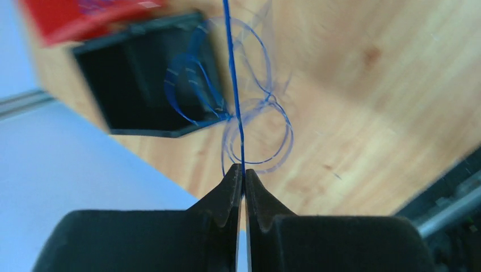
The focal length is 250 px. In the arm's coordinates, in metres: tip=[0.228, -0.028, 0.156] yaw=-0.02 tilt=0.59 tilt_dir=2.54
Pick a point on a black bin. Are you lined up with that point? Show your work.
Black bin: pixel (142, 85)
Spot straight below the gripper: (316, 90)
Gap right in the image ≈ -0.259 m
Gap up in the image ≈ -0.037 m (as if seen from straight overhead; perspective puts the point's pixel above the landing spot)
Image right, in the arm's axes = (cos(yaw), sin(yaw)) = (cos(-0.02), sin(-0.02)) = (1.000, -0.020)
Image up, in the arm's axes = (-sin(yaw), cos(yaw)) = (0.020, 1.000)
Move = gap right × image right + gap up × image up = -0.259 × (1.000, -0.020) + (-0.037) × (0.020, 1.000) = (-0.260, -0.032) m
New position = tip + move = (0.228, -0.028) + (-0.260, -0.032) = (-0.032, -0.060) m
Length of the move = √((-0.260)² + (-0.032)²) = 0.262 m
Lined up (within 0.02 m)? 0.262 ≥ 0.02, so no
